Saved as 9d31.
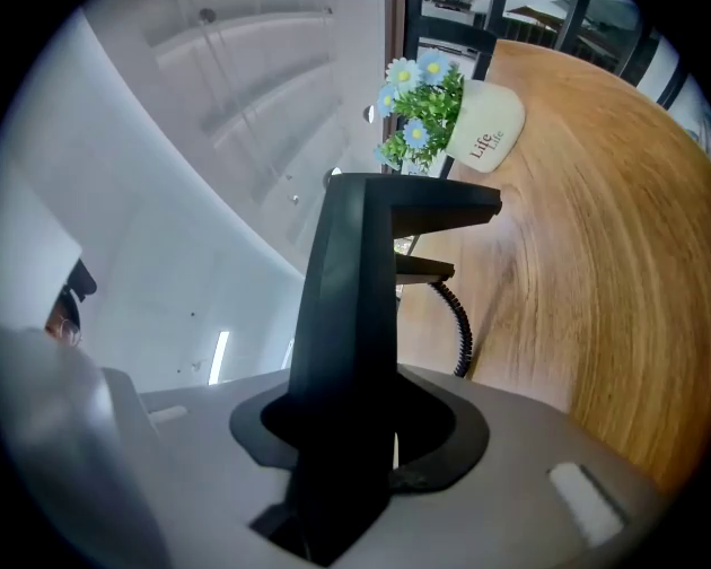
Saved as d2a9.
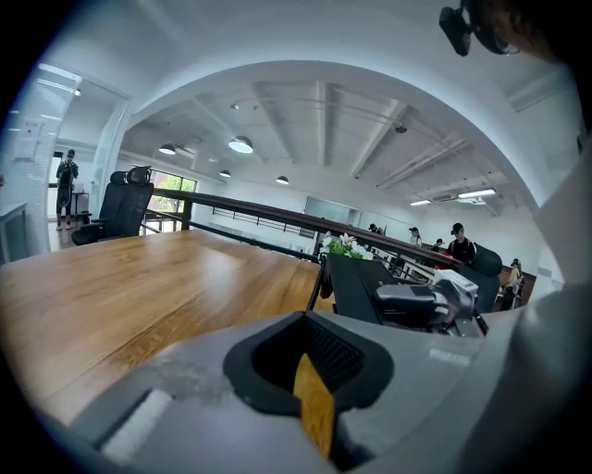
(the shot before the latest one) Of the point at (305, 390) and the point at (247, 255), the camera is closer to the point at (305, 390).
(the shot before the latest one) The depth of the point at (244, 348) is 2.98 m.
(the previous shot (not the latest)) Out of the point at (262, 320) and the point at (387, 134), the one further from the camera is the point at (262, 320).
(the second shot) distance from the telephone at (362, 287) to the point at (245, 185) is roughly 5.70 m
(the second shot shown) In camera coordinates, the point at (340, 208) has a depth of 4.96 m.
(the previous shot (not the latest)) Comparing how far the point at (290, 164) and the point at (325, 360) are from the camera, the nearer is the point at (325, 360).
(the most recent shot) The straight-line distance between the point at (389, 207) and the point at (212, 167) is 7.15 m.
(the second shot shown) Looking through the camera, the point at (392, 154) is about 3.11 m away.
